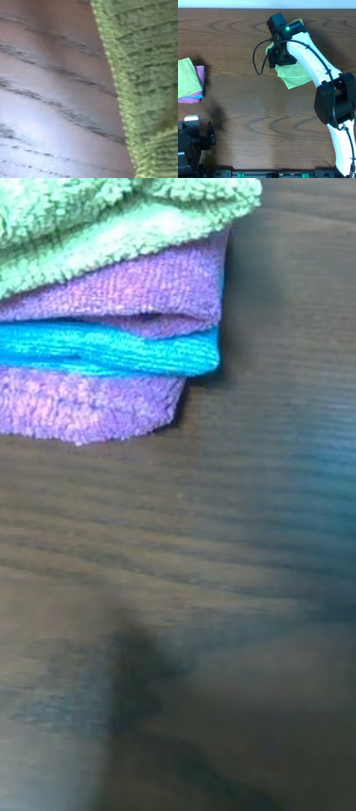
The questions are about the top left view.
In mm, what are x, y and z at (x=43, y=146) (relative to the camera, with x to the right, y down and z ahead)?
(-18, 23, 164)

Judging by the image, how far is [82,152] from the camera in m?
0.162

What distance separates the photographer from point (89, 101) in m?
0.154

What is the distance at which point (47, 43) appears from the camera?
0.149 meters

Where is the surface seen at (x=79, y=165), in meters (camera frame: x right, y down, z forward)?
(-0.003, 0.031, 0.164)

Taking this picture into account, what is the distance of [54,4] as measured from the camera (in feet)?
0.472

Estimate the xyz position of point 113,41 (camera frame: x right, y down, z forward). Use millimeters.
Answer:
(9, -16, 138)

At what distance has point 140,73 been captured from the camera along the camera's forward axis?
0.136m

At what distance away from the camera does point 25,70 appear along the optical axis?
0.154 m

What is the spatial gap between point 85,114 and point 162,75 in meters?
0.038

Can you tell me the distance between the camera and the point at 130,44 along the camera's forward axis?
13.5 cm

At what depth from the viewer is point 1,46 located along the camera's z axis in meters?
0.153

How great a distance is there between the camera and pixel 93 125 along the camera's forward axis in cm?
15.7
